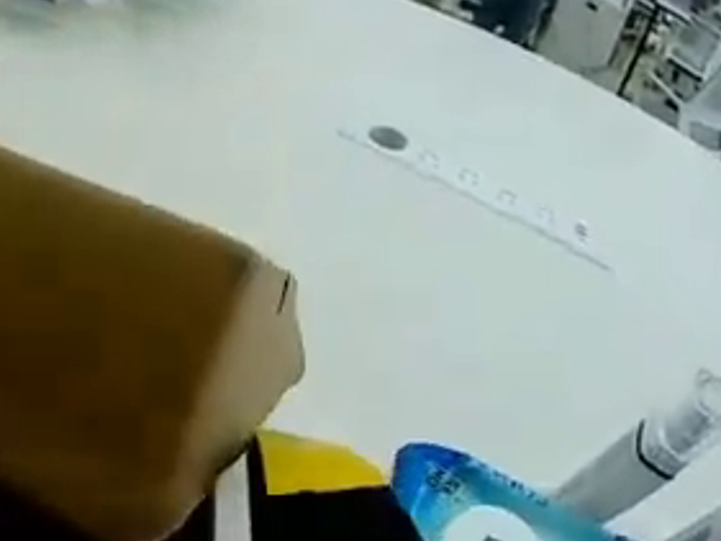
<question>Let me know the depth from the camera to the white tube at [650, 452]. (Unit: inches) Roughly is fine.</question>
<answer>Around 8 inches</answer>
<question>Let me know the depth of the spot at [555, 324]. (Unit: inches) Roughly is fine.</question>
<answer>Around 15 inches</answer>
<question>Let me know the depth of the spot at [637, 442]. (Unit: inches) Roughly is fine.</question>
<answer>Around 9 inches</answer>
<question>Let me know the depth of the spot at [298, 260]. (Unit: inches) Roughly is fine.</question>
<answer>Around 14 inches</answer>
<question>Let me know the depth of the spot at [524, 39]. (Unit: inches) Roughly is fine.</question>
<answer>Around 104 inches</answer>
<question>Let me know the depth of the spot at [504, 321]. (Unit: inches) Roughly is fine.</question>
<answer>Around 15 inches</answer>
